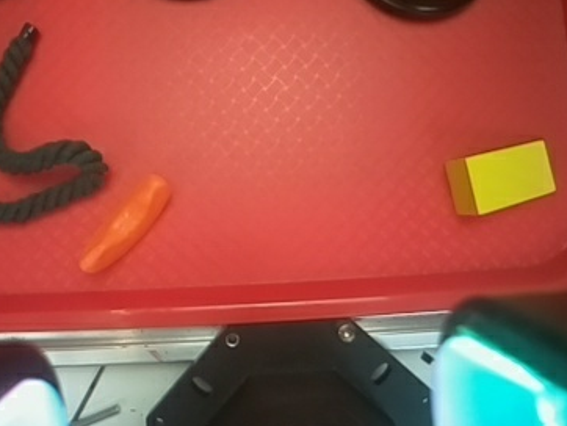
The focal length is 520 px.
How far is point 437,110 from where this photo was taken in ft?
1.00

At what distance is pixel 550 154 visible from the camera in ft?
1.02

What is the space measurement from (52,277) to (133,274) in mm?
46

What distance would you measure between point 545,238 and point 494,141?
2.57 inches

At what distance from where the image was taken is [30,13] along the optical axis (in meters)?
0.28

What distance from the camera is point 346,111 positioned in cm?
30.1

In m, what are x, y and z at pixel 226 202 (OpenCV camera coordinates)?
(-0.032, -0.006, 0.293)

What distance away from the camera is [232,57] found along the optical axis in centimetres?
29.5

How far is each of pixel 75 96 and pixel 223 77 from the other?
0.09 metres

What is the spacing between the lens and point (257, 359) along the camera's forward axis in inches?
10.83

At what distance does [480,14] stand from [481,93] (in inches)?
1.91

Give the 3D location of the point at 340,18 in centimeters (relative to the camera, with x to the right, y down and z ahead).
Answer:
(3.4, -11.5, 30.1)

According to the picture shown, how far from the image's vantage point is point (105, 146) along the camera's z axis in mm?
287

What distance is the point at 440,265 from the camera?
30.4cm

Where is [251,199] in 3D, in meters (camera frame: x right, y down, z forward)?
(-0.018, -0.007, 0.295)

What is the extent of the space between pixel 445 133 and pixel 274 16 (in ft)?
0.40

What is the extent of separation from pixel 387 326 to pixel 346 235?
5.7 centimetres

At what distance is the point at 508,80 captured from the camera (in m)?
0.31
